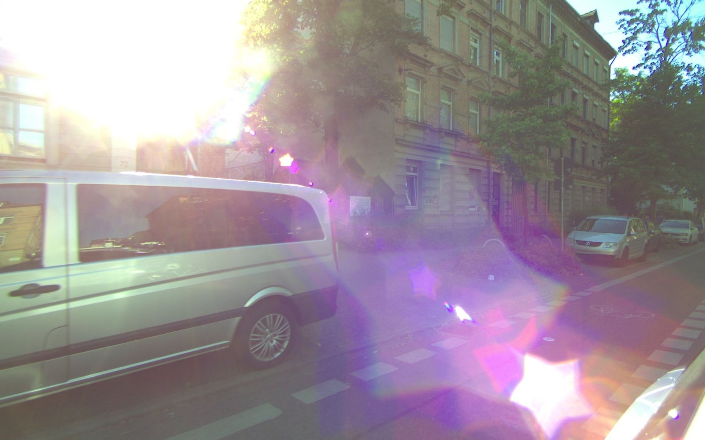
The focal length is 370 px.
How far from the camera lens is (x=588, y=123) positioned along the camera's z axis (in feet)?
95.7

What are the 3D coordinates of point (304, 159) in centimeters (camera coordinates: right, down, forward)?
(-228, -278, 1775)

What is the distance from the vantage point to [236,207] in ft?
11.8

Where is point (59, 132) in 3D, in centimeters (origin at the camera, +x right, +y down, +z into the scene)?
(-634, -181, 800)

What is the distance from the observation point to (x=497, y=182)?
20760 millimetres

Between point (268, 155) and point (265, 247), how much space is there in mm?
16000

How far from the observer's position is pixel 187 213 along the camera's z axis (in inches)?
130

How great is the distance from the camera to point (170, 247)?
313cm

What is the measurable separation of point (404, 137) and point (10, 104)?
39.0 ft

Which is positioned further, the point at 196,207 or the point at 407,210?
the point at 407,210

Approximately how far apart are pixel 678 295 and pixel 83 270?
9.61 metres

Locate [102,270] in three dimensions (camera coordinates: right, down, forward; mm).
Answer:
(-1901, 367, 2838)

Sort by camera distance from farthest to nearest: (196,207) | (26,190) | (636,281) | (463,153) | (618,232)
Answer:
(463,153)
(618,232)
(636,281)
(196,207)
(26,190)

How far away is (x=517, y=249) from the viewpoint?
10051mm

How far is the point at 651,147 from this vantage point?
18344 millimetres

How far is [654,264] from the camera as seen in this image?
1251 cm

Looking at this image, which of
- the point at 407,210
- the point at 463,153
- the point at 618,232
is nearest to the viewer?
the point at 618,232

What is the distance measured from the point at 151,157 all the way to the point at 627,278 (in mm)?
32135

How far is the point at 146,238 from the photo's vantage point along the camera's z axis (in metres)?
3.04

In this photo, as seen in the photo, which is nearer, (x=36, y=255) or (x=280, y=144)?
(x=36, y=255)

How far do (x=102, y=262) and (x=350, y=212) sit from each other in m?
9.49

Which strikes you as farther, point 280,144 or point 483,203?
point 280,144

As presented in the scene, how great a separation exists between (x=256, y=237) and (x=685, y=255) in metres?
18.3
